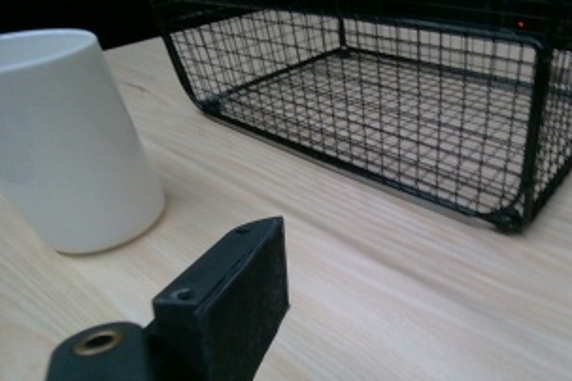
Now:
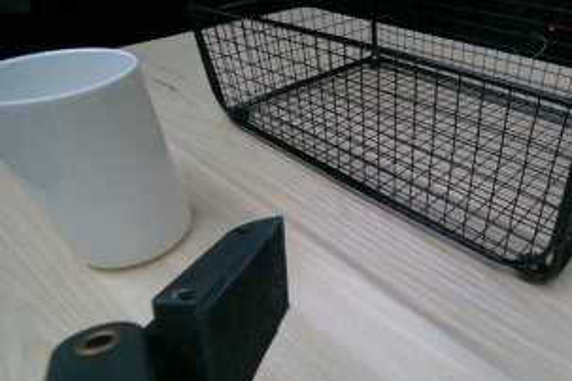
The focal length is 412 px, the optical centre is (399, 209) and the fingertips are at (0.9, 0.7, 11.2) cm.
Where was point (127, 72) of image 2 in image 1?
[84, 47]
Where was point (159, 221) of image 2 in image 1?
[131, 202]
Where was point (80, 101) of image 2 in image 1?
[33, 74]
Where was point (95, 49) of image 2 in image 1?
[48, 32]
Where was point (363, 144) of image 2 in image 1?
[335, 124]
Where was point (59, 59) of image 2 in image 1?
[9, 43]
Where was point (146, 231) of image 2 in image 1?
[117, 212]
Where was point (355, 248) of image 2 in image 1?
[332, 216]
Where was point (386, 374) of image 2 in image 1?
[367, 326]
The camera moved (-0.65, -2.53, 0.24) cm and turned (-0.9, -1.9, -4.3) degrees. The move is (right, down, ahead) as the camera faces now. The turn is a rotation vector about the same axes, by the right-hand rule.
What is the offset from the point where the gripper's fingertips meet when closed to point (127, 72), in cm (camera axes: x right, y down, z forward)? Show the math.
Same point in image 1: (84, 47)
Lens distortion: small
Without the rotation = (84, 47) rotated by (0.9, 1.9, 4.3) degrees = (116, 21)
Disparity in y = 21 - 72 = -51 px
Pixels from centre = 21 - 209 = -188 px
Depth = (focal length * move down - pixels from centre * move ahead) / disparity = (412 * (-2.53) - (-188) * 0.24) / (-51) = (-1042.36 - (-45.12)) / (-51) = -997.24 / (-51) = 19.6 cm
Right of the camera = (x - centre x) * depth / focal length = (127 - 399) * 19.6 / 412 = -12.9 cm
Down from the camera = (y - centre y) * depth / focal length = (72 - 209) * 19.6 / 412 = -6.5 cm
Offset = (right, down, depth) - fingertips = (-12.9, -6.5, 19.6) - (0.9, 0.7, 11.2) = (-13.8, -7.2, 8.4) cm
Between the fingers? no
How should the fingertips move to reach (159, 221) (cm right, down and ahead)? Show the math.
Same point in image 1: (131, 202)
Lens distortion: small
Without the rotation = (131, 202) rotated by (0.9, 1.9, 4.3) degrees = (151, 177)
Disparity in y = 177 - 221 = -44 px
Pixels from centre = 177 - 209 = -32 px
Depth = (focal length * move down - pixels from centre * move ahead) / disparity = (412 * (-2.53) - (-32) * 0.24) / (-44) = (-1042.36 - (-7.68)) / (-44) = -1034.68 / (-44) = 23.5 cm
Right of the camera ≈ -13.9 cm
Down from the camera ≈ 0.7 cm
Offset = (right, down, depth) - fingertips = (-13.9, 0.7, 23.5) - (0.9, 0.7, 11.2) = (-14.8, 0.0, 12.3) cm
Between the fingers? no
